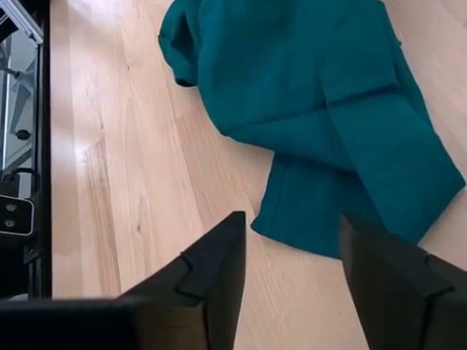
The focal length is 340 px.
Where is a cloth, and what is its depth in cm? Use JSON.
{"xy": [276, 27], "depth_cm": 25.8}
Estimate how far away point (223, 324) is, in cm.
7.4
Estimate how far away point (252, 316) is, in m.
0.23
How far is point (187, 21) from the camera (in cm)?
30.9
